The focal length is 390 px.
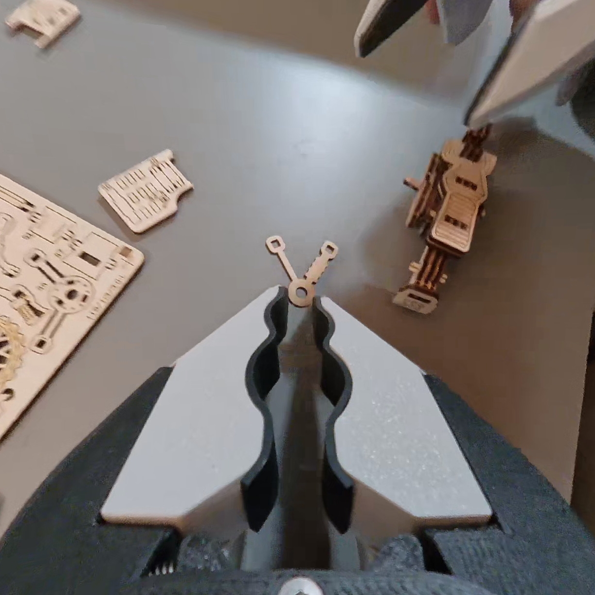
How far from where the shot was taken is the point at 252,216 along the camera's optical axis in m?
0.186

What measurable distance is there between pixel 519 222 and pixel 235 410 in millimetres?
187

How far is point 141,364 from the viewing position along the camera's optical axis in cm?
15.3

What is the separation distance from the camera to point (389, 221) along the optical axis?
0.195 meters

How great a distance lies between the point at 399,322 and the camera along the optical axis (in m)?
0.173

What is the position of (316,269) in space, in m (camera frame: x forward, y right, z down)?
(0.173, 0.009, -0.011)

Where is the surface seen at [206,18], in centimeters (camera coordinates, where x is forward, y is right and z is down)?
(23.3, -4.9, -15.1)

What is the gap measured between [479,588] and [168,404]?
6.6 cm

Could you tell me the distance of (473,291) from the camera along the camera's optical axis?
0.184m

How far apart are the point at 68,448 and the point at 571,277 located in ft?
0.772

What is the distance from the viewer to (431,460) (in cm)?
7.0

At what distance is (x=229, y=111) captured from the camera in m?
0.209

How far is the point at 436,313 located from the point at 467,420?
10.3cm

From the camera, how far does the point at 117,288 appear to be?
162mm

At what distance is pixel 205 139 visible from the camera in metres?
0.200

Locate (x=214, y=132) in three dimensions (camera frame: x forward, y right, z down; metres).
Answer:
(0.203, -0.040, -0.079)
